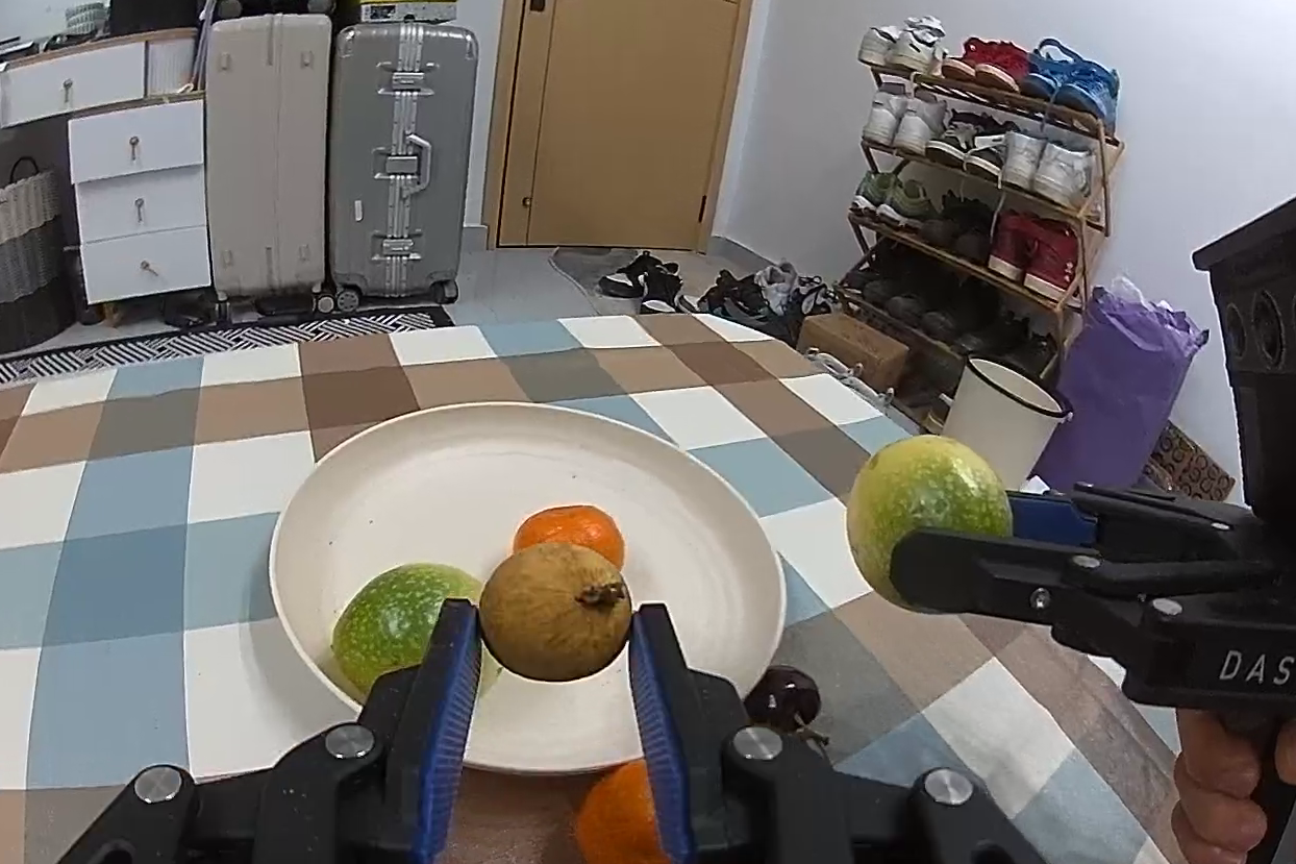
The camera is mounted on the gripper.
If someone meant to list the small brown fruit @ (556,607) and the yellow-green fruit @ (926,479) from left to right but mistakenly went right to left, which would they name first, the small brown fruit @ (556,607) or the yellow-green fruit @ (926,479)?
the yellow-green fruit
Suppose the yellow-green fruit @ (926,479) slid a tiny bit left within the picture. Would its on-screen distance from the small brown fruit @ (556,607) grow?
no
From the point of view of a person staring straight into this camera, is the white bucket @ (1001,414) toward their right or left?
left
Splitting the photo down the middle, which half would be safe to throw away if the part of the cream plate @ (441,484) is needed, left or right?
right
